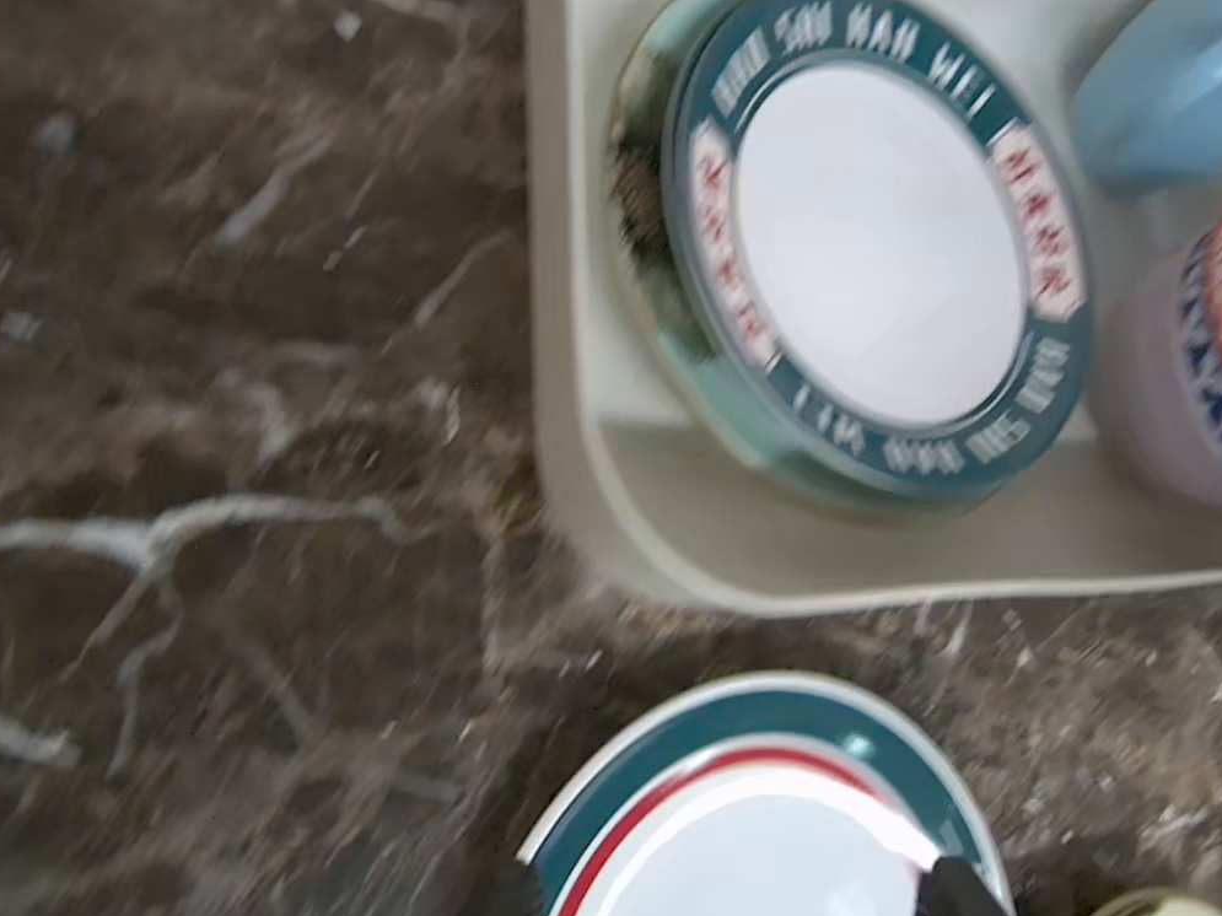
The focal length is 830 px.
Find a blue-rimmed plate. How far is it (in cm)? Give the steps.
Position in the image: (871, 213)
Endpoints: (714, 30), (1048, 443)
Size in pixels = √((1048 − 714)² + (443 − 30)²) = 531 px
Actual size ≈ 17.9 cm
Distance from the camera = focal length × actual size ÷ size in pixels = 830 × 17.9 ÷ 531 = 28.0 cm
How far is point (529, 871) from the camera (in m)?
0.09
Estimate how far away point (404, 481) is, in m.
0.24
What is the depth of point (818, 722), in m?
0.26
